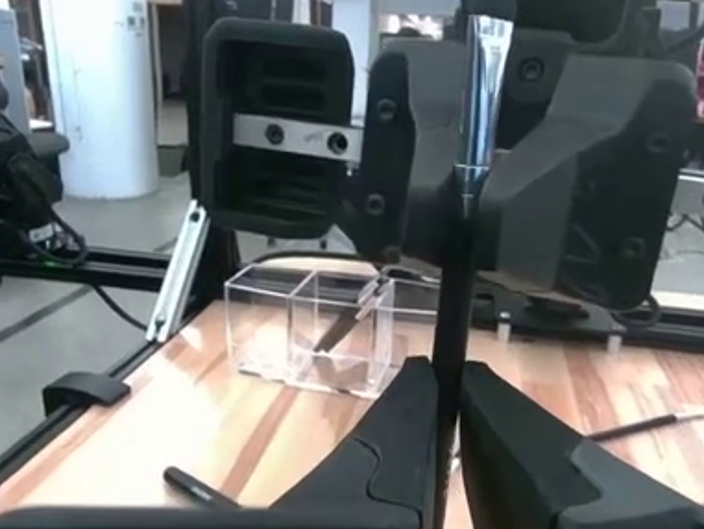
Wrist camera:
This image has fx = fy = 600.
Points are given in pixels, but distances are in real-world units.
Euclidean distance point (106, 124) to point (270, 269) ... 142.2 inches
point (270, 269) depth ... 28.0 inches
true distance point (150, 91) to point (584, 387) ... 158.5 inches
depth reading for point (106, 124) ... 153.4 inches
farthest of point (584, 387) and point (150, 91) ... point (150, 91)
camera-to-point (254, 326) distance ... 22.9 inches
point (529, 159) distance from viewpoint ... 5.0 inches
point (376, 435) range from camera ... 2.9 inches
